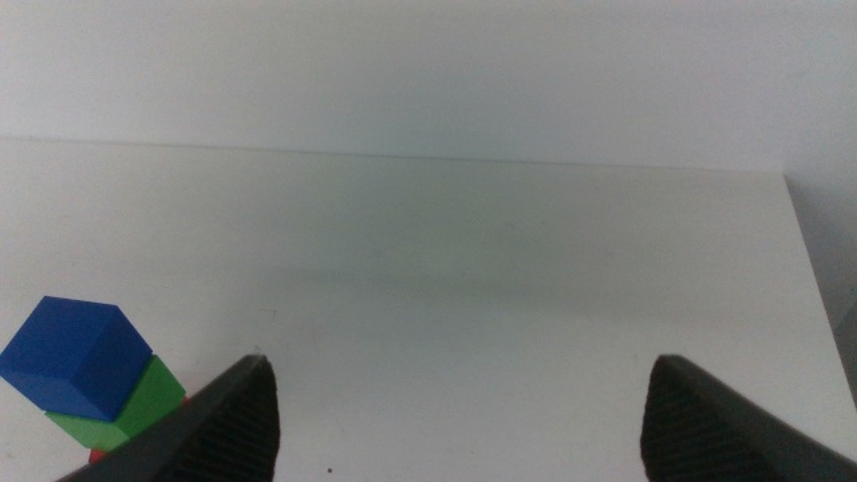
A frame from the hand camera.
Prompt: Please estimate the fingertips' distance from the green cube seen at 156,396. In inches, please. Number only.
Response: 13.2

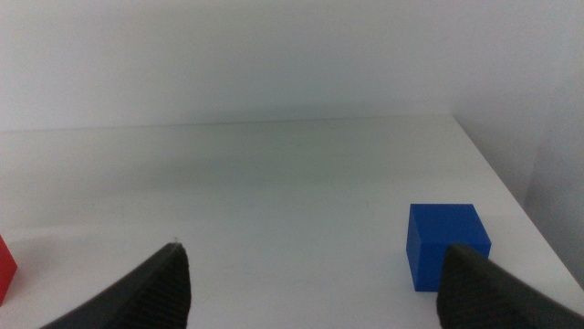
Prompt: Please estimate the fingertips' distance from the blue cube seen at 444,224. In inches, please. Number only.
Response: 9.4

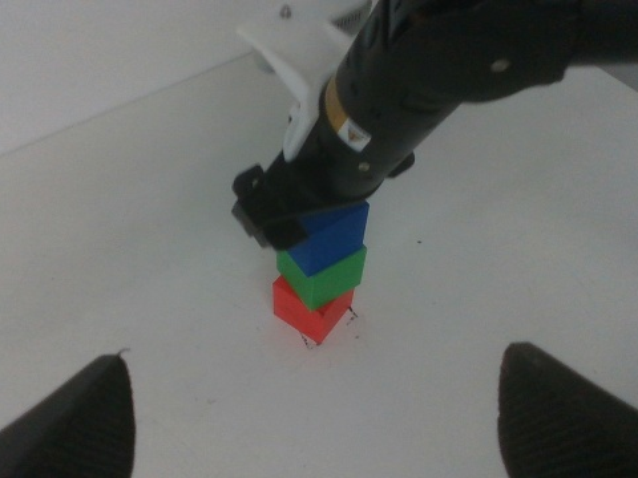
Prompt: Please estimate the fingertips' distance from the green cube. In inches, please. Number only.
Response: 13.4

